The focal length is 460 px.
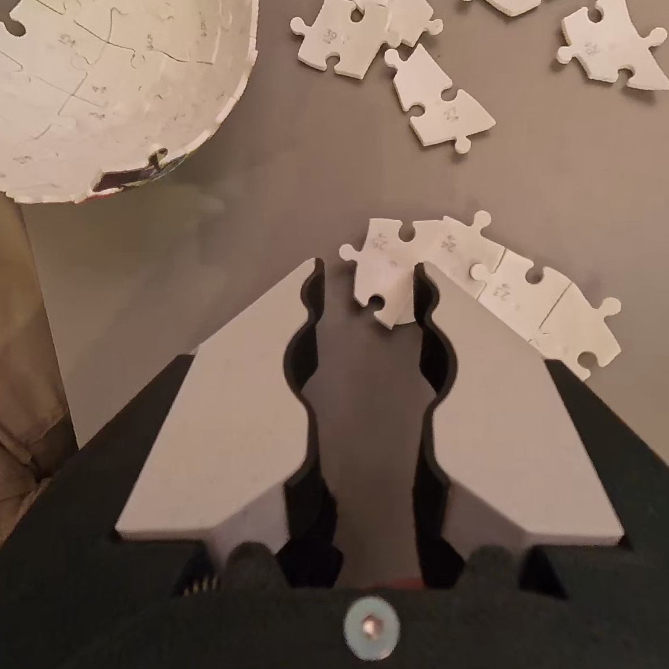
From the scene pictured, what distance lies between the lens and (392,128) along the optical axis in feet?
0.530

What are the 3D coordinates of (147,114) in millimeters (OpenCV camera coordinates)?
(-68, -83, 174)

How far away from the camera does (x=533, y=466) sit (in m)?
0.071

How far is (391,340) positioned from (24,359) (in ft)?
0.724

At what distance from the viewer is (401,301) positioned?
0.155 m

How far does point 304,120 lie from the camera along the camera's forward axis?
16.8 centimetres

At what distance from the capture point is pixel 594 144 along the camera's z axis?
149 mm

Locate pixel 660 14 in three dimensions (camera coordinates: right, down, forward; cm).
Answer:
(11.7, -11.4, 14.7)

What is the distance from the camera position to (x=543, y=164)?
0.151 metres

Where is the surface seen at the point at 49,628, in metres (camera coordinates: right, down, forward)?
(-0.032, 0.033, 0.058)

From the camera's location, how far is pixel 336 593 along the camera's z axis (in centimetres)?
5.4

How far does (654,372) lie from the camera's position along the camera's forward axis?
14.1 cm

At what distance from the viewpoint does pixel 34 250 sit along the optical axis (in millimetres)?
181
